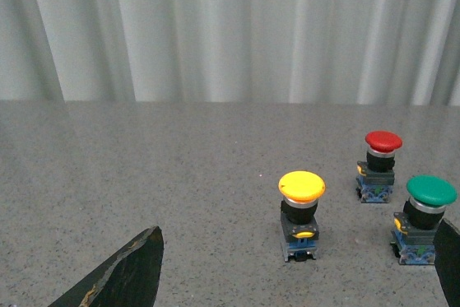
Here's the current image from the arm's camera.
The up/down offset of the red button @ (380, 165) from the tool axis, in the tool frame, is 0.108 m down.
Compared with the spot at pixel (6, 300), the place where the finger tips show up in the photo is higher.
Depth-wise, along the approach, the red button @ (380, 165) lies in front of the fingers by 0.231 m.
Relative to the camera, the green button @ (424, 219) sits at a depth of 0.275 m.
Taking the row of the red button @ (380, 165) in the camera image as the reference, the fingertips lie below it.
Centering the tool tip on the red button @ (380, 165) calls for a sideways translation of 0.119 m right.
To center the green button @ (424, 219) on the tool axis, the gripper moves 0.127 m right and 0.108 m down.
